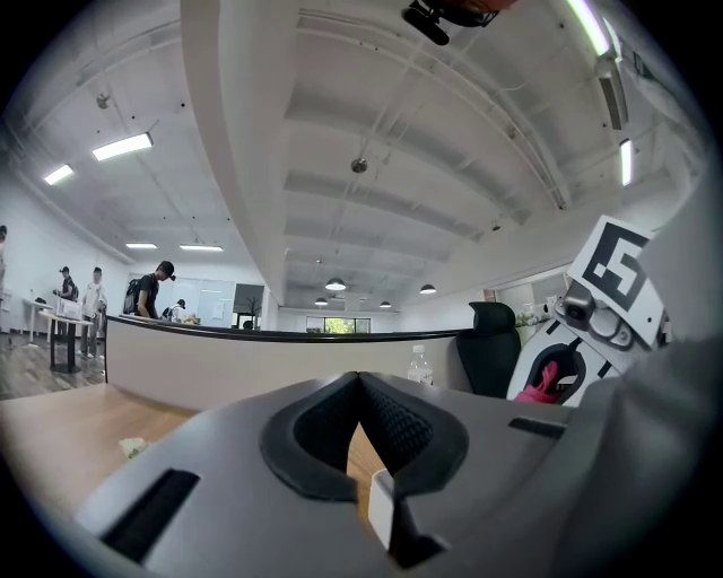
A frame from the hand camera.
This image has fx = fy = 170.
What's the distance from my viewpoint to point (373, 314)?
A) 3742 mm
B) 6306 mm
B) 6306 mm
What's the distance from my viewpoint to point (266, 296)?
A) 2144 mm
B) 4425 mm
B) 4425 mm
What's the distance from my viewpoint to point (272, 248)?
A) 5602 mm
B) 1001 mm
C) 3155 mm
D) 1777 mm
C) 3155 mm
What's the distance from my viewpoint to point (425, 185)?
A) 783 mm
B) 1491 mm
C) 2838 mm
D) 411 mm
C) 2838 mm
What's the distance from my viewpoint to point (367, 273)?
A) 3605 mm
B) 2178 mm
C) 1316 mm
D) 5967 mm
D) 5967 mm
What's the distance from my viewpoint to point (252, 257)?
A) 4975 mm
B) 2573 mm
B) 2573 mm
